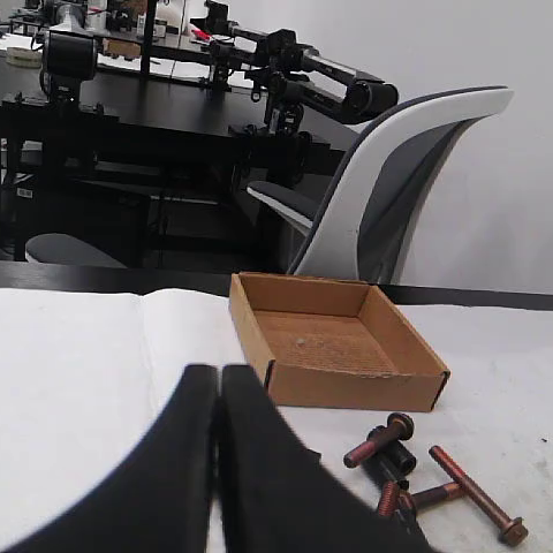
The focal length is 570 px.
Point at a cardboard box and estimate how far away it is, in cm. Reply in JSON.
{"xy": [326, 342], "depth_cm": 54.8}
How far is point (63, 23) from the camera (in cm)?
122.7
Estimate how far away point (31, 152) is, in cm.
201.7
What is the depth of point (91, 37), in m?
1.15
